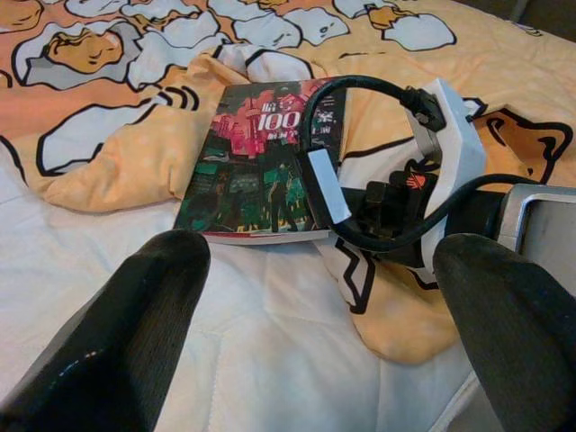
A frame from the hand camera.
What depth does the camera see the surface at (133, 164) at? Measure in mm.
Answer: 326
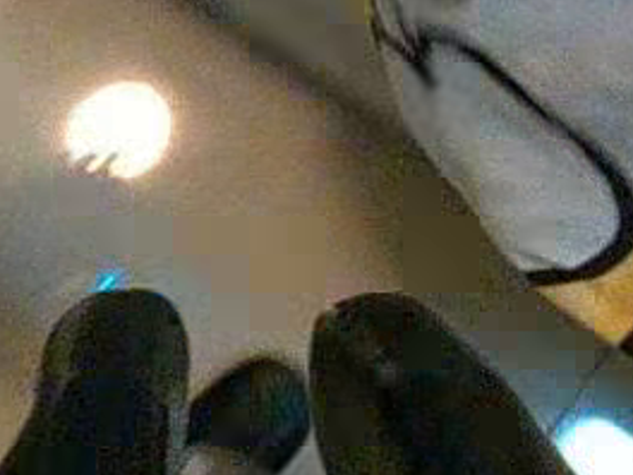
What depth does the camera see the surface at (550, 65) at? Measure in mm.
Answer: 263
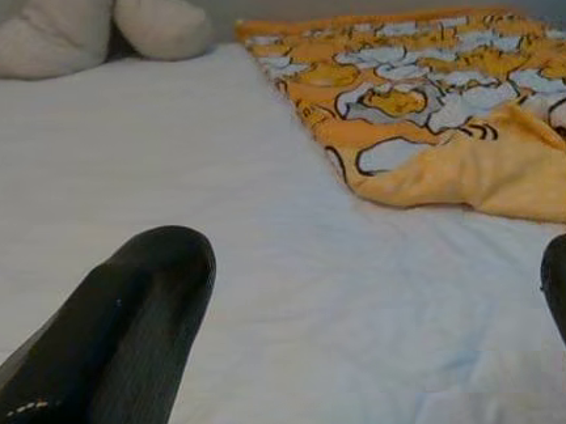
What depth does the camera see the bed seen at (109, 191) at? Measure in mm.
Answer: 637
